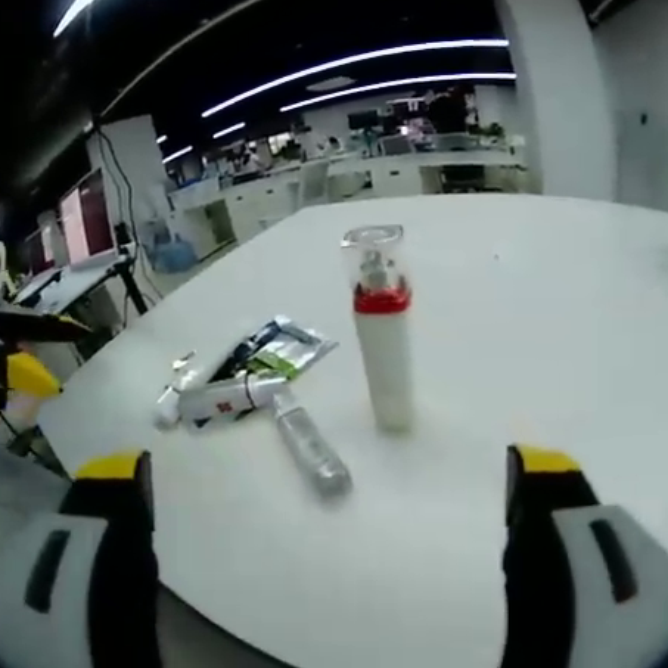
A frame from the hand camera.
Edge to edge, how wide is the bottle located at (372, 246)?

Approximately 35mm.

